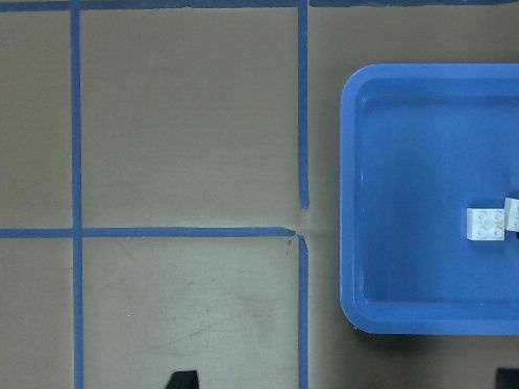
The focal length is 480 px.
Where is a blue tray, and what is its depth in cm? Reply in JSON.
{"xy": [442, 139], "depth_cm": 50.0}
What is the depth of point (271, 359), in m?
0.509
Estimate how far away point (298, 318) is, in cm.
50.8
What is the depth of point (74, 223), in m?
0.513
